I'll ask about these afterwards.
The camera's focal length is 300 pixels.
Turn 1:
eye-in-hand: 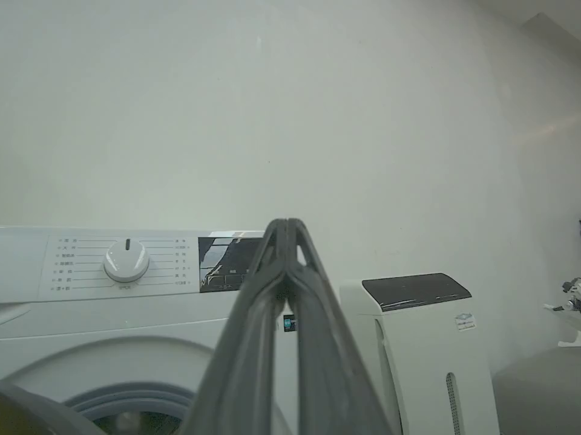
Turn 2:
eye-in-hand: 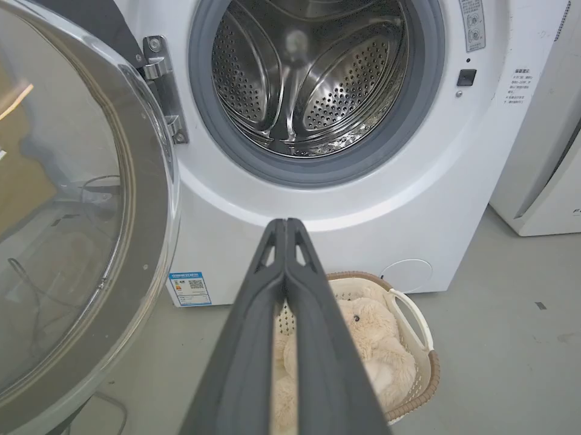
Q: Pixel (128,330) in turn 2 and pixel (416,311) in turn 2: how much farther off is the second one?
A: 20.2 centimetres
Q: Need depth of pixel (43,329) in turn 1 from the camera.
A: 35.2 centimetres
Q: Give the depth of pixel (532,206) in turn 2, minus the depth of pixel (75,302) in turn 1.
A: 39.0 centimetres
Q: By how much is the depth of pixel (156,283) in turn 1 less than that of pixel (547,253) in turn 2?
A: 35.9 centimetres
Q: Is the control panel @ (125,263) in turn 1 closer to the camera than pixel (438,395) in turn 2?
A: yes
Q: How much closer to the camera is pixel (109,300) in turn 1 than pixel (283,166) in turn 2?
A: 10.3 centimetres
